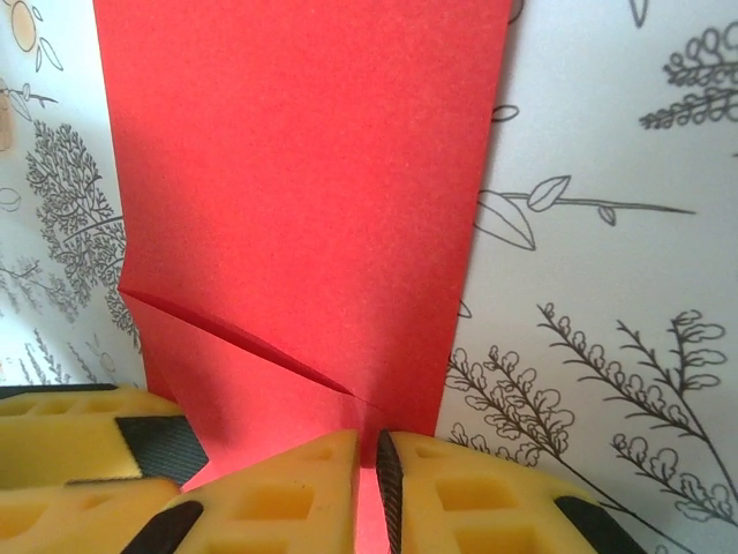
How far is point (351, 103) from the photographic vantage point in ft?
0.236

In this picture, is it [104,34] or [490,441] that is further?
[104,34]

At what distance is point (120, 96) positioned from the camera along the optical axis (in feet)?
0.342

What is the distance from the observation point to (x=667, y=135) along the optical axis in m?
0.052

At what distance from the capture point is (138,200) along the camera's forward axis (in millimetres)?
113

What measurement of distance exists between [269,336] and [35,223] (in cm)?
10.9

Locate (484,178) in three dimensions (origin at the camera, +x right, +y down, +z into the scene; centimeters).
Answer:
(1.6, -1.4, 6.5)

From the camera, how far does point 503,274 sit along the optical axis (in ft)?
0.222

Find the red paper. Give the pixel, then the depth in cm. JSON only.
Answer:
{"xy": [300, 173], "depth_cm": 8.2}

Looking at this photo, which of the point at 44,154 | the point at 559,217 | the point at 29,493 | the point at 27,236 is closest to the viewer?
the point at 559,217

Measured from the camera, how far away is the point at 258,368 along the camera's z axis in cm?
10.6

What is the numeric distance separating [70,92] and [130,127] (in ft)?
0.084

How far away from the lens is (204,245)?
104mm

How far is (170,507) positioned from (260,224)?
53mm

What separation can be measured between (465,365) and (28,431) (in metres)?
0.117

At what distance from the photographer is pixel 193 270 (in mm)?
109

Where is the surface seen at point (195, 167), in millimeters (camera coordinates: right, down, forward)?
(-39, -24, 98)

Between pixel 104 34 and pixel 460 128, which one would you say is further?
pixel 104 34
